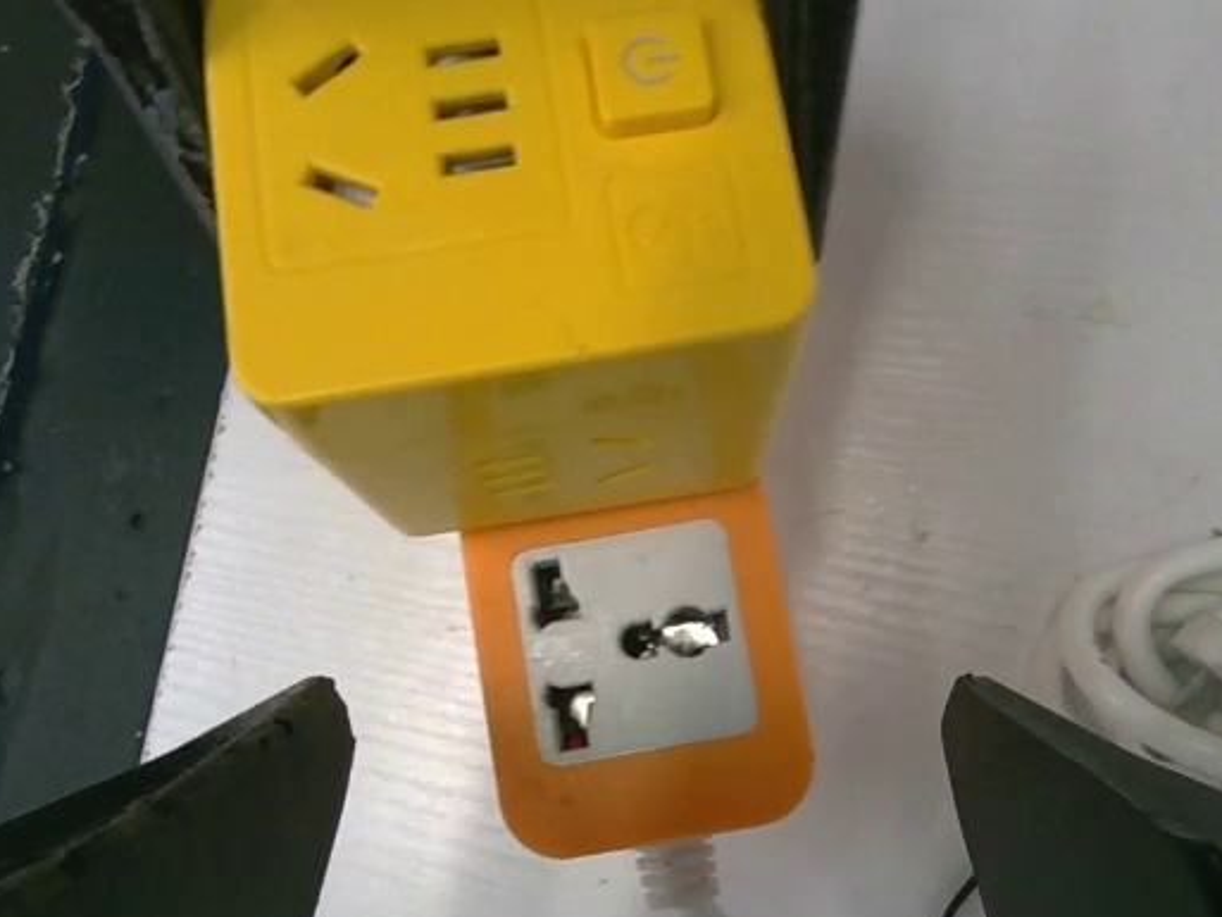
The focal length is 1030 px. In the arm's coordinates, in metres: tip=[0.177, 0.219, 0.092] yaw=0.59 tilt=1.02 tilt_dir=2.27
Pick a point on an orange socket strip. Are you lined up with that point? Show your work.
Orange socket strip: at (727, 784)
Spot straight below the gripper: (657, 704)
Gap right in the picture ≈ 0.011 m
Gap up in the picture ≈ -0.012 m
Picture right, in the arm's axes = (cos(yaw), sin(yaw)) = (cos(0.59), sin(0.59)) = (0.831, 0.556)
Picture up, in the arm's axes = (-sin(yaw), cos(yaw)) = (-0.556, 0.831)
Move = gap right × picture right + gap up × picture up = 0.011 × (0.831, 0.556) + (-0.012) × (-0.556, 0.831) = (0.016, -0.004) m
New position = tip + move = (0.177, 0.219) + (0.016, -0.004) = (0.193, 0.215) m
Length of the move = √(0.016² + (-0.004)²) = 0.016 m
Lined up (within 0.02 m)? 0.016 < 0.02, so yes
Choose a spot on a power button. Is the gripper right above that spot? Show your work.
Power button: at (651, 58)
Spot straight below the gripper: (657, 704)
Gap right in the picture ≈ 0.011 m
Gap up in the picture ≈ 0.066 m
Picture right, in the arm's axes = (cos(yaw), sin(yaw)) = (cos(0.59), sin(0.59)) = (0.831, 0.556)
Picture up, in the arm's axes = (-sin(yaw), cos(yaw)) = (-0.556, 0.831)
Move = gap right × picture right + gap up × picture up = 0.011 × (0.831, 0.556) + 0.066 × (-0.556, 0.831) = (-0.028, 0.061) m
New position = tip + move = (0.177, 0.219) + (-0.028, 0.061) = (0.149, 0.280) m
Length of the move = √((-0.028)² + 0.061²) = 0.067 m
Lined up (within 0.02 m)? 0.067 ≥ 0.02, so no
